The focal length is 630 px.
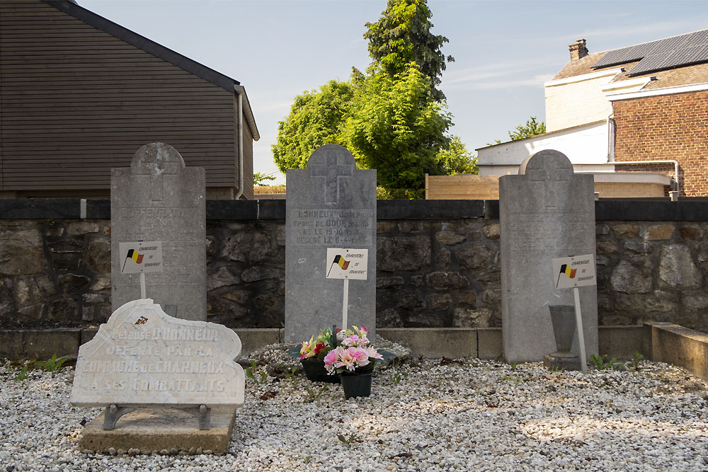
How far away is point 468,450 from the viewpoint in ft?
11.9

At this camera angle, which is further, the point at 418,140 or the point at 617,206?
the point at 418,140

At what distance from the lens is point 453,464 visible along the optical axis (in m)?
3.42

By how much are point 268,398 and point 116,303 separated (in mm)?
2085

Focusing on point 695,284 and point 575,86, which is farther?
point 575,86

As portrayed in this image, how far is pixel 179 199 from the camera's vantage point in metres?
5.94

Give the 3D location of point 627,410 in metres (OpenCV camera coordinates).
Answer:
(1.91, 1.21, 4.38)

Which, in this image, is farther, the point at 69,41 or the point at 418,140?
the point at 418,140

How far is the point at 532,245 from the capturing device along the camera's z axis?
5848 millimetres

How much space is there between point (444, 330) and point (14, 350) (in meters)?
4.01

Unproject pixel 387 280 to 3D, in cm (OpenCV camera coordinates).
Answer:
(36, 48, 670)

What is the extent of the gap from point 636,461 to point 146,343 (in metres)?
2.84

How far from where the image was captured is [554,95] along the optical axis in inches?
1348

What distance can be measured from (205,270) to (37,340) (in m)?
1.65

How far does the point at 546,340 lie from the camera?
5.82m

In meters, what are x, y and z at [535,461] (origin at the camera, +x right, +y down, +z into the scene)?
(0.99, 1.22, 3.41)

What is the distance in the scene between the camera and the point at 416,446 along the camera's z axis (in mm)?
3656

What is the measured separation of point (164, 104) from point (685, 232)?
1235 cm

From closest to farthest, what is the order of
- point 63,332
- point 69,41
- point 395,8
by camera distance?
point 63,332, point 69,41, point 395,8

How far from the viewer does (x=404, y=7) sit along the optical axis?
31906mm

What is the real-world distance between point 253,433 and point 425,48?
102 ft

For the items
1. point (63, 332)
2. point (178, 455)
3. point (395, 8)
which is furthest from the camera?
point (395, 8)

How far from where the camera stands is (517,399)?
184 inches
